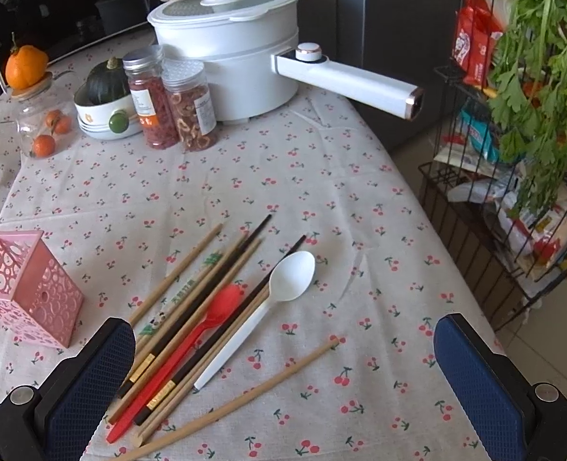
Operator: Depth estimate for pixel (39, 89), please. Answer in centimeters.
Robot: About 45.3 centimeters
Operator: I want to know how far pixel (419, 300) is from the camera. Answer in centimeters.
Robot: About 31.0 centimeters
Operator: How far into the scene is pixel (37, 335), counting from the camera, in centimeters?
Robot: About 27.7 centimeters
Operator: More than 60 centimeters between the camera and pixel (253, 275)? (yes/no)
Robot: No
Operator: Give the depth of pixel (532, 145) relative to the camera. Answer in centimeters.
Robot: About 26.4 centimeters
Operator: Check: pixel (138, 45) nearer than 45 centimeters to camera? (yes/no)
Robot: No
